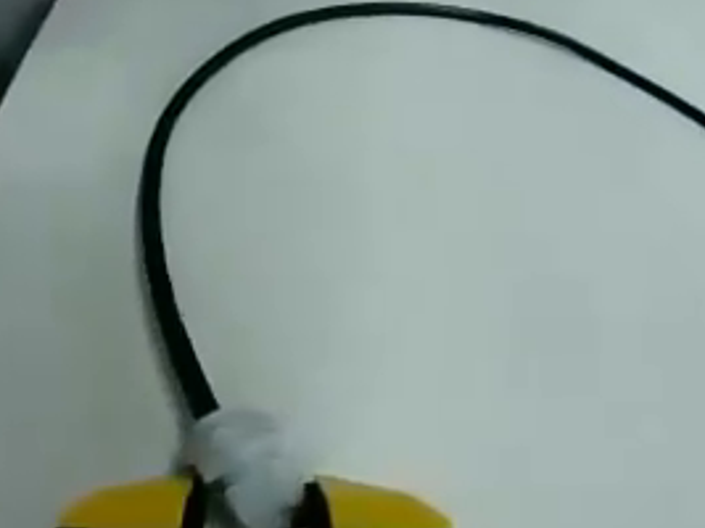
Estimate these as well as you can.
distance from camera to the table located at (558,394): 156 millimeters
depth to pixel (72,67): 207 millimeters
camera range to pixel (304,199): 183 millimeters
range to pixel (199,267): 160 millimeters
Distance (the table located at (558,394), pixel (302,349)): 78 millimeters
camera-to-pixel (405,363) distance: 154 millimeters
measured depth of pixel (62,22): 227 millimeters
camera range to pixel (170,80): 209 millimeters
